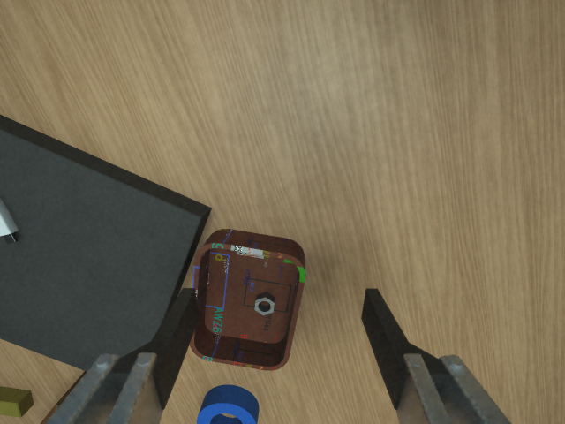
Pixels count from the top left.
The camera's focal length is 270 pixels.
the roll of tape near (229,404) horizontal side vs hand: left
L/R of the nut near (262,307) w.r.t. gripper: left
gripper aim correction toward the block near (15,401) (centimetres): left 27.1, then down 18.4
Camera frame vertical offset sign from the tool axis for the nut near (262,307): down
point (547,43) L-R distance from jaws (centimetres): right 16.9
